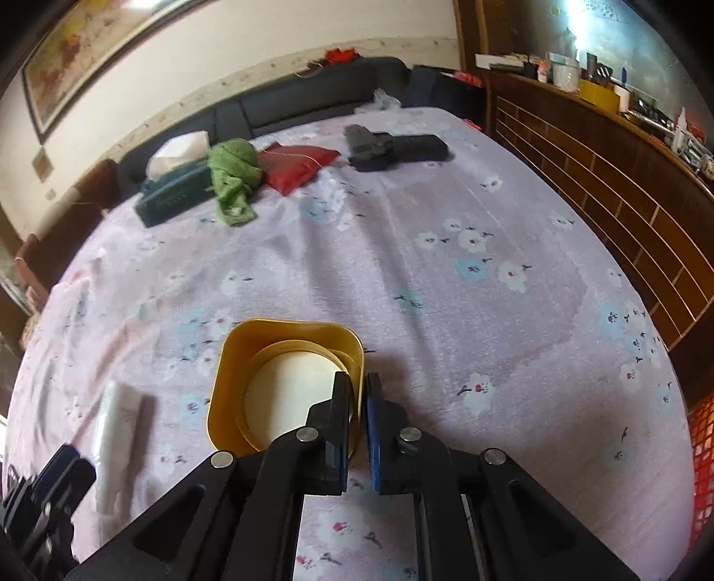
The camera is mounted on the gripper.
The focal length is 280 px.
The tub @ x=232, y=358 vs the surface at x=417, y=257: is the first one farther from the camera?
No
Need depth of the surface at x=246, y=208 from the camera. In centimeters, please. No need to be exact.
26 cm
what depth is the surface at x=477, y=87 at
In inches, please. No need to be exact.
30 in
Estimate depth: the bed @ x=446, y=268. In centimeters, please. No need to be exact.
18 cm
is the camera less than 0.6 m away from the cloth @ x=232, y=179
Yes
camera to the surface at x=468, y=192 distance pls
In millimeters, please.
228 mm
